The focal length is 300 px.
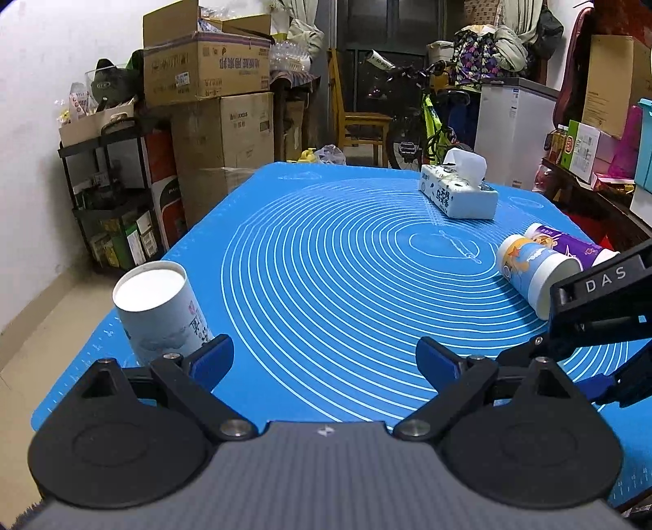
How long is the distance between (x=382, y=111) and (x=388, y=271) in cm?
300.1

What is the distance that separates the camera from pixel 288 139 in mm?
1530

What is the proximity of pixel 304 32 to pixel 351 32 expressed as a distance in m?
1.32

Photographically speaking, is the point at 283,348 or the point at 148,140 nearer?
the point at 283,348

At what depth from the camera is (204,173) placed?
0.99 m

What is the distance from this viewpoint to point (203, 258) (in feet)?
1.08

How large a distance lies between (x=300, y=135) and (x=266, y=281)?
1.62 meters

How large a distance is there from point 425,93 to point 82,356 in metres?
1.63

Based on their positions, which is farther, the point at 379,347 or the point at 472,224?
the point at 472,224

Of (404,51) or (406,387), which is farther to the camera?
(404,51)

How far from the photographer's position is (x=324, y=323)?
24.9 cm

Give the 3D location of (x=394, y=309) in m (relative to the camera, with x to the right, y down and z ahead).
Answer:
(0.060, 0.039, 0.264)

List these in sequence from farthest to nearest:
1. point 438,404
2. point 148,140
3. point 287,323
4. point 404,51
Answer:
point 404,51 → point 148,140 → point 287,323 → point 438,404

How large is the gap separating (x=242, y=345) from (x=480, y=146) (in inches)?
77.26

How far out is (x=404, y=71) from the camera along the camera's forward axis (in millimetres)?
1200

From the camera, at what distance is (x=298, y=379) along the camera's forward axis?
201 mm

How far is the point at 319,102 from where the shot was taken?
74.48 inches

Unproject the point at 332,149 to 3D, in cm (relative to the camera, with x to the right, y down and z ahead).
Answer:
(3.8, -74.1, 183.6)

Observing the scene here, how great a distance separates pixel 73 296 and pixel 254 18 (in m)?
1.36

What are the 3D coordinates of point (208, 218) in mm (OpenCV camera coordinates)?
(-172, -70, 419)

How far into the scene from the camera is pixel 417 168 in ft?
4.09

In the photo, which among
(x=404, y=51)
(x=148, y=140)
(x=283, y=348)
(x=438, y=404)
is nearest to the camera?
(x=438, y=404)

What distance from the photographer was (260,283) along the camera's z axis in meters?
0.29
